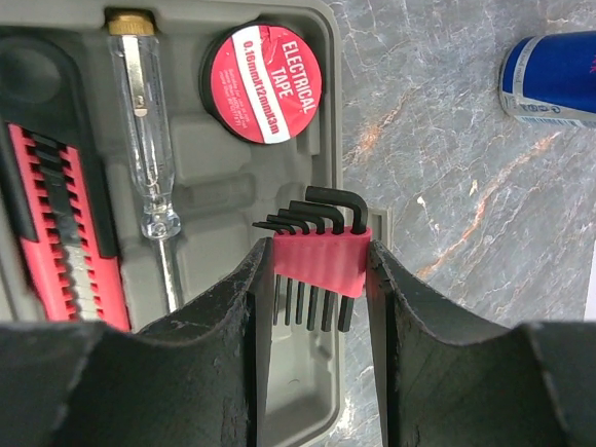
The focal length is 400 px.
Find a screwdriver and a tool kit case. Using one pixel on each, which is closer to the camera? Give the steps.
Screwdriver: pixel (134, 40), depth ≈ 12.1 cm
Tool kit case: pixel (231, 180), depth ≈ 15.5 cm
Comparison: 12.1 < 15.5
Answer: screwdriver
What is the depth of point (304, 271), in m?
0.15
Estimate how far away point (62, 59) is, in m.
0.11
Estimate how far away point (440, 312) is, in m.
0.08
